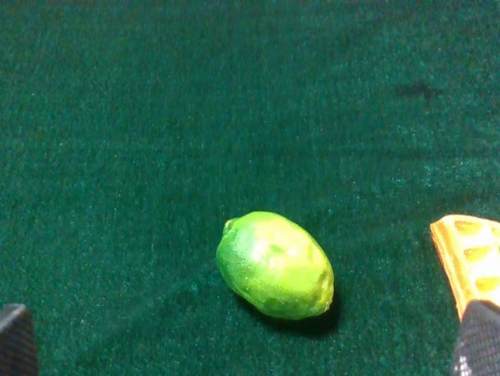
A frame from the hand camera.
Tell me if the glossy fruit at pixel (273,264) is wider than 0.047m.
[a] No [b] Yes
b
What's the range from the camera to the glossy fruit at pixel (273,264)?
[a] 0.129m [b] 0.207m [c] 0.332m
c
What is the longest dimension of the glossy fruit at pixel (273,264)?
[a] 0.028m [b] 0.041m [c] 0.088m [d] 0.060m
c
